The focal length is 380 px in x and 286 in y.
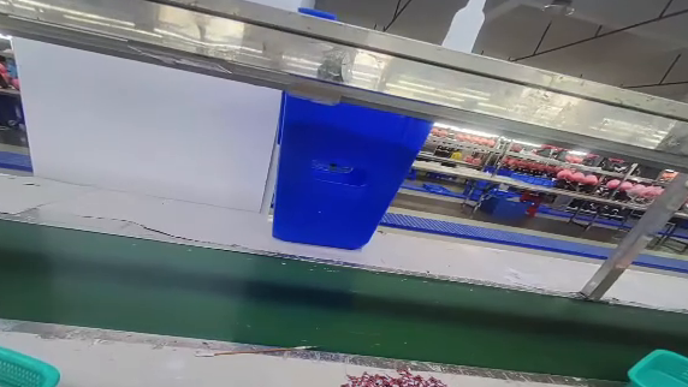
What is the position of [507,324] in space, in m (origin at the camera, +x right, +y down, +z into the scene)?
(0.357, 0.372, 0.779)

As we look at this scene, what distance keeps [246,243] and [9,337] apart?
53.6 cm

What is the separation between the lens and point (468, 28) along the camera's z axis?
476mm

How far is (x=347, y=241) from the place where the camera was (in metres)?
1.056

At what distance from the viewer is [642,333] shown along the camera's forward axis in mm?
862

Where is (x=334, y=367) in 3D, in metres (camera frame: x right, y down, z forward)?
(-0.012, 0.314, 0.468)

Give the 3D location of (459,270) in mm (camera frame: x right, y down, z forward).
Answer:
(320, 280, 1038)

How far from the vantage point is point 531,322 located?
2.643 feet

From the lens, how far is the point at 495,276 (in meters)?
1.064

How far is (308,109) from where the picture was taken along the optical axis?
922 mm

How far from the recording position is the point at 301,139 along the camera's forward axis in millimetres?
933

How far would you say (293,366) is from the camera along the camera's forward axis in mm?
452

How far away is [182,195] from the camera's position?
48.71 inches

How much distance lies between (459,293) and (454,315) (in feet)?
0.323
